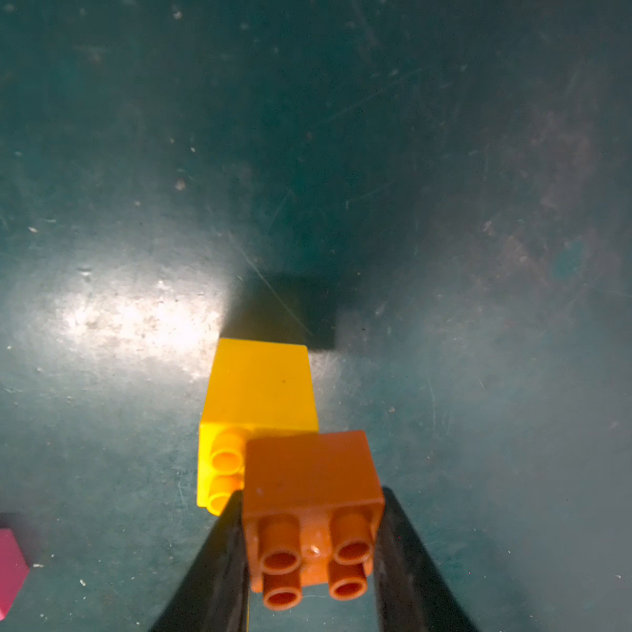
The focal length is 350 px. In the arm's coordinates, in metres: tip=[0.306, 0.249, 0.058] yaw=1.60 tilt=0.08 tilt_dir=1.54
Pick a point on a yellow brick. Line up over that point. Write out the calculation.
Yellow brick: at (260, 400)
Where the gripper would land: (301, 513)
Offset right in the image: about -0.010 m
Offset up in the image: about 0.022 m
Image right, in the arm's axes = (cos(yaw), sin(yaw)) = (cos(1.60), sin(1.60)) = (-0.029, 1.000)
Image up, in the arm's axes = (-sin(yaw), cos(yaw)) = (-1.000, -0.029)
Move = offset right * image right + offset up * image up = -0.010 * (-0.029, 1.000) + 0.022 * (-1.000, -0.029) = (-0.022, -0.011) m
New position = tip + move = (0.306, 0.249) + (-0.022, -0.011) = (0.284, 0.238) m
Distance to move = sqrt((-0.022)^2 + (-0.011)^2) = 0.025 m
Lined up before moving (within 0.02 m)? 0.025 >= 0.02, so no
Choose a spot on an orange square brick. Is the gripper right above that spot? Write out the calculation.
Orange square brick: at (313, 503)
Where the gripper would land: (301, 513)
Offset right in the image: about 0.002 m
Offset up in the image: about 0.024 m
Image right, in the arm's axes = (cos(yaw), sin(yaw)) = (cos(1.60), sin(1.60)) = (-0.029, 1.000)
Image up, in the arm's axes = (-sin(yaw), cos(yaw)) = (-1.000, -0.029)
Move = offset right * image right + offset up * image up = 0.002 * (-0.029, 1.000) + 0.024 * (-1.000, -0.029) = (-0.024, 0.001) m
New position = tip + move = (0.306, 0.249) + (-0.024, 0.001) = (0.282, 0.250) m
Distance to move = sqrt((-0.024)^2 + 0.001^2) = 0.024 m
Lined up (within 0.02 m)? 0.024 >= 0.02, so no
